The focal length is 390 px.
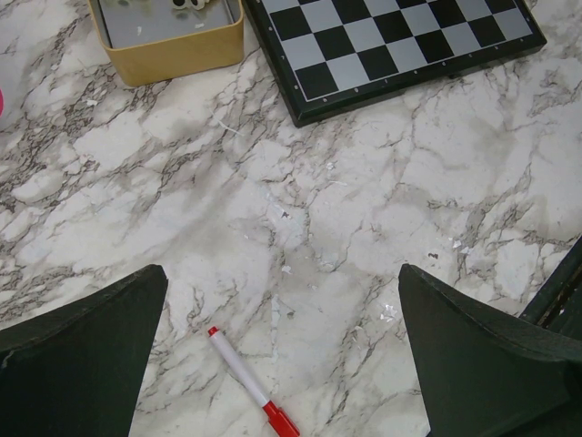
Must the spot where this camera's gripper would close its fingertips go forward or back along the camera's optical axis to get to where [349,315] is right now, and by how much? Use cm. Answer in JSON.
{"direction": "forward", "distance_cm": 17.9}

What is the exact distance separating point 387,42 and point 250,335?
0.297 m

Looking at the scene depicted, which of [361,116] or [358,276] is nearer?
[358,276]

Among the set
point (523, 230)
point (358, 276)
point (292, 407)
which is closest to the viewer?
point (292, 407)

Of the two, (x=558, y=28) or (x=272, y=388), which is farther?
(x=558, y=28)

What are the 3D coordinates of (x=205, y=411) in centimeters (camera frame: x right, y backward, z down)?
(-6.5, -29.9, 14.7)

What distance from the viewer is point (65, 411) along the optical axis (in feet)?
0.279

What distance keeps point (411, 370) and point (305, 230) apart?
147 mm

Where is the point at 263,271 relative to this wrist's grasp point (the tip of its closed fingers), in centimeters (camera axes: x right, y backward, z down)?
(-1.9, -17.9, 2.4)

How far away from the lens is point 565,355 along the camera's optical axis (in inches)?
2.50

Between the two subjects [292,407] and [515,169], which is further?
[515,169]

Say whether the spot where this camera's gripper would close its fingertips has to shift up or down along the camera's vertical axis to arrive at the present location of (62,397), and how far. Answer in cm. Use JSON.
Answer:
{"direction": "down", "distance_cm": 1.8}

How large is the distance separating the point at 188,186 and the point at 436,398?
274 mm

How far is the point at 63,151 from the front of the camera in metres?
0.333

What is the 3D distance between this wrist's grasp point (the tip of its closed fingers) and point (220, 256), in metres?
0.187

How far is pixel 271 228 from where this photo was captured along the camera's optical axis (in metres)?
0.337

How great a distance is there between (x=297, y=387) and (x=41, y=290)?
214mm

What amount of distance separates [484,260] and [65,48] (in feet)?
1.388

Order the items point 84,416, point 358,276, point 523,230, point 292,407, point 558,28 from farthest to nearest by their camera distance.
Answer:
point 558,28
point 523,230
point 358,276
point 292,407
point 84,416

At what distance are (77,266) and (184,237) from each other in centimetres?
8.5

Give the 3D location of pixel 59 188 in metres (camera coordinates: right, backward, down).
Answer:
(-0.190, -0.326, -0.024)

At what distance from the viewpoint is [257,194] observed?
34.3 cm

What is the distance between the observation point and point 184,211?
33.3cm

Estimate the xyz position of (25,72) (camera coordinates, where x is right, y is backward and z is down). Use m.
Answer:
(-0.231, -0.346, -0.127)

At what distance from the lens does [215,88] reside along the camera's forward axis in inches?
14.25

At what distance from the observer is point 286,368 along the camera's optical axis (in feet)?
1.025

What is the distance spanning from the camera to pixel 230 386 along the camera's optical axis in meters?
0.305
